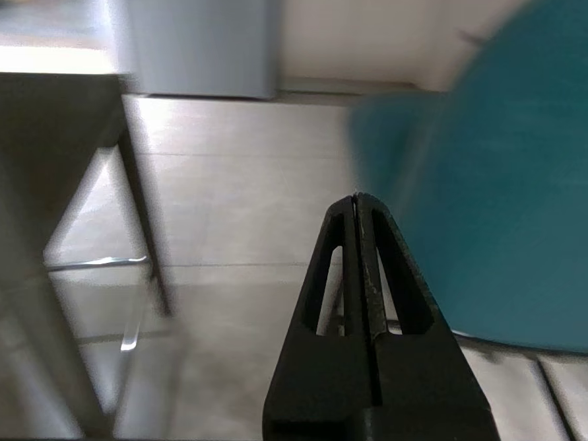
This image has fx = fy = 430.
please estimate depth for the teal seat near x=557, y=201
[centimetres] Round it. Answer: around 23 cm
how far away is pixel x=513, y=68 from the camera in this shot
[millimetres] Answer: around 193 mm
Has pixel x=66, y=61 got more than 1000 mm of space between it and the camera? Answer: yes
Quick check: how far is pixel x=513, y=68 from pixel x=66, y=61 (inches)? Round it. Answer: around 103 in
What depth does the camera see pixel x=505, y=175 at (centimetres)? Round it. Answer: around 23 cm
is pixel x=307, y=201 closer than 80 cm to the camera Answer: no
